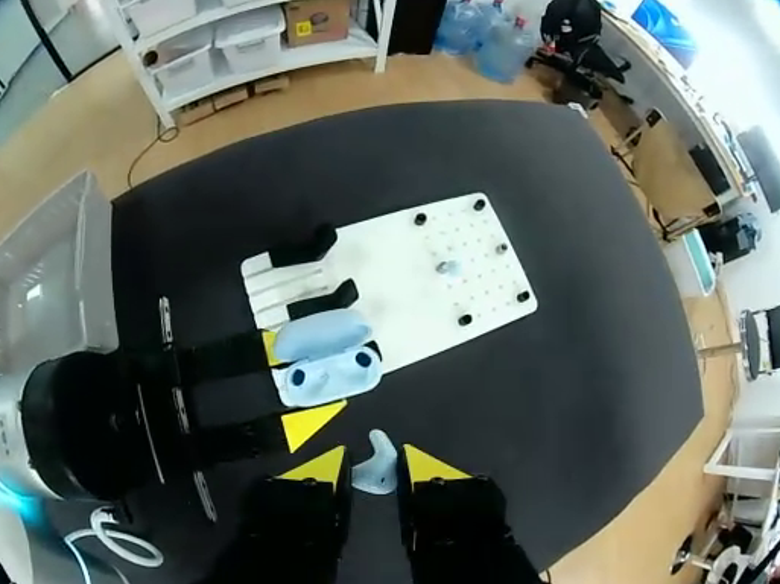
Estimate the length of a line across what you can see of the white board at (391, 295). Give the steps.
Physical size ≈ 15.7 cm
Opposite edges: (367, 221), (413, 361)
Size in the image = √((413 − 367)² + (361 − 221)²) = 147 px
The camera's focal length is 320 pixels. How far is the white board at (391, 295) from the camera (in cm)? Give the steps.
Distance = focal length × physical size / size in the image = 320 × 15.7 / 147 = 34.2 cm
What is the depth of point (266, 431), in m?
0.155
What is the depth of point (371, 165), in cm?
35.2
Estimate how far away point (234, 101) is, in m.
1.140
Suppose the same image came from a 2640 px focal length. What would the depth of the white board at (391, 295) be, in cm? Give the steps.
Distance = focal length × physical size / size in the image = 2640 × 15.7 / 147 = 282.0 cm
